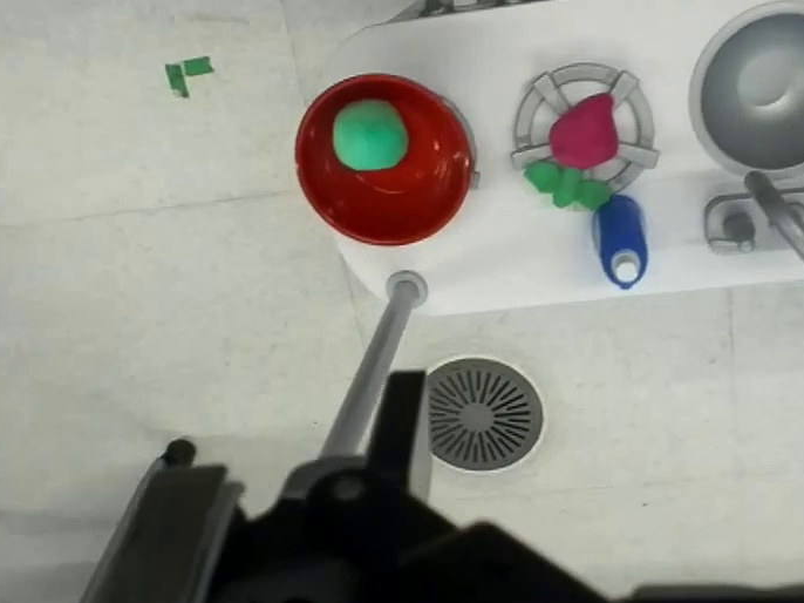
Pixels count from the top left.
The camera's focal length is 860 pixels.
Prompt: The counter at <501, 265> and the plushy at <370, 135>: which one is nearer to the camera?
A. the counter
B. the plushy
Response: B.

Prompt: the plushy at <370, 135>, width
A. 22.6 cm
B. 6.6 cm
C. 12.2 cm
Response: B.

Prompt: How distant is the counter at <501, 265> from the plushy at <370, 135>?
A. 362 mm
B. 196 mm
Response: B.

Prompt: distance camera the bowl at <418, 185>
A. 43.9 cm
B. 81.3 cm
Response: B.

